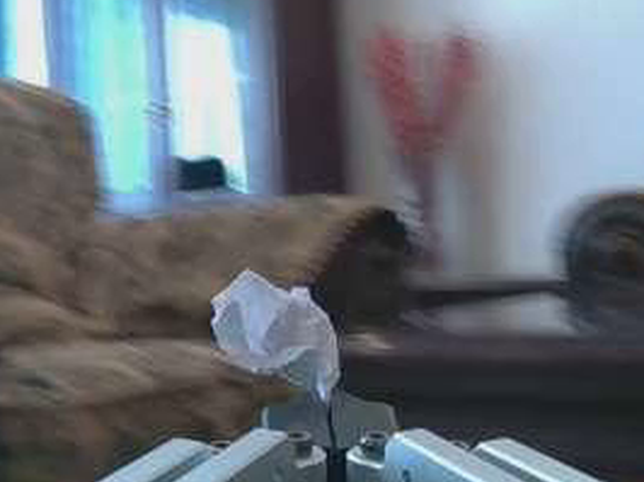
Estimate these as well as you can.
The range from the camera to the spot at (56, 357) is 1.13 metres.
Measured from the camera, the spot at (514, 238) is 2.86 metres away.
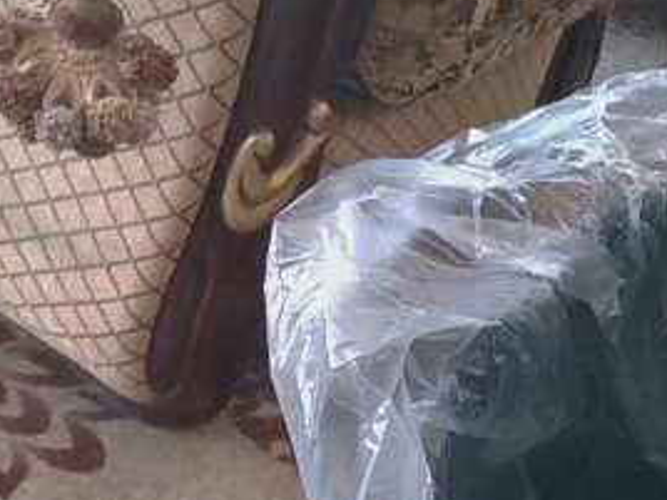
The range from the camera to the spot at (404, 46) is 0.83 metres.
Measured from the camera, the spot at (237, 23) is 0.68 metres away.
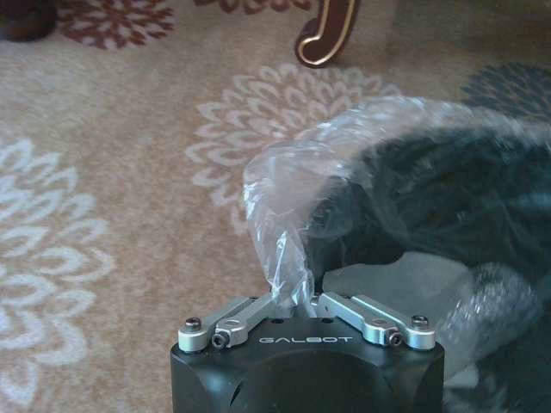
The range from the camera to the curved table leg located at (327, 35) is 0.61 metres.
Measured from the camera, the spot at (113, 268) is 0.42 metres away.
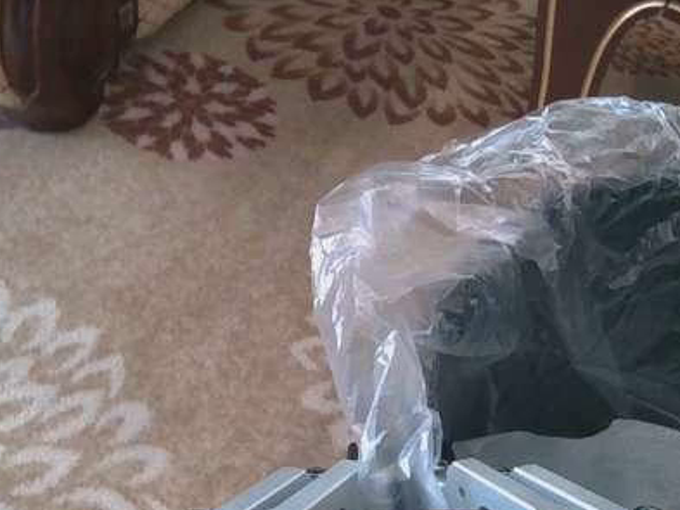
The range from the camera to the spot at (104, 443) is 0.56 metres.
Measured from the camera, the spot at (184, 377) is 0.61 metres away.
